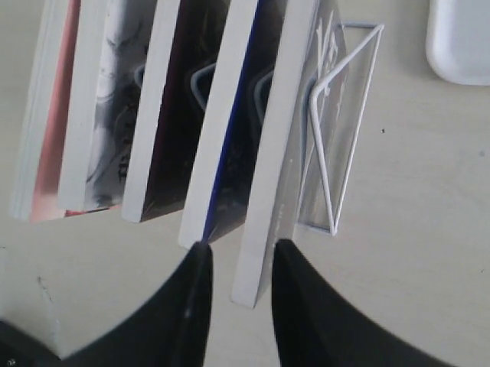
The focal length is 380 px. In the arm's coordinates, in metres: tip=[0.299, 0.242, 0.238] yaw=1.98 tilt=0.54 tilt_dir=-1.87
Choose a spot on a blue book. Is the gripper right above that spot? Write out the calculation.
Blue book: at (215, 153)
Going straight down, the gripper lands at: (351, 202)
Error right in the picture ≈ -0.029 m
Error up in the picture ≈ 0.039 m
Picture right, in the arm's axes = (cos(yaw), sin(yaw)) = (cos(1.98), sin(1.98)) = (-0.398, 0.917)
Picture up, in the arm's axes = (-sin(yaw), cos(yaw)) = (-0.917, -0.398)
Move = error right * picture right + error up * picture up = -0.029 * (-0.398, 0.917) + 0.039 * (-0.917, -0.398) = (-0.024, -0.042) m
Goal = tip + move = (0.299, 0.242) + (-0.024, -0.042) = (0.275, 0.200) m
Length of the move = sqrt((-0.024)^2 + (-0.042)^2) = 0.048 m
Lined up (within 0.02 m)? 0.048 >= 0.02, so no
